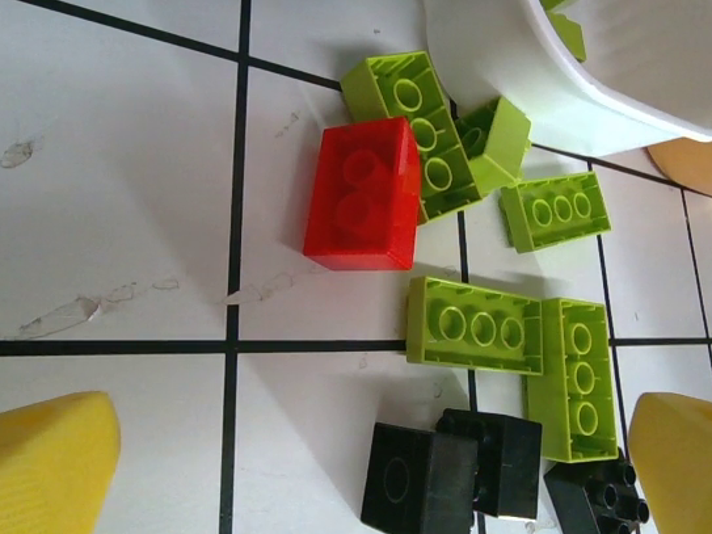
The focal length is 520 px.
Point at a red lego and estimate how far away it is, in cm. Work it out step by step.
Pixel: (365, 196)
Edges: (314, 187), (418, 198)
Apparent size = √((418 − 314)² + (198 − 187)²) = 105 px
True size ≈ 3.6 cm
Distance from the camera = focal length × true size ÷ apparent size = 520 × 3.6 ÷ 105 = 17.8 cm
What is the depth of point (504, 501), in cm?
16.5
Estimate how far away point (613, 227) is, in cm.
28.7
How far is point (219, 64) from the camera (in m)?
0.179
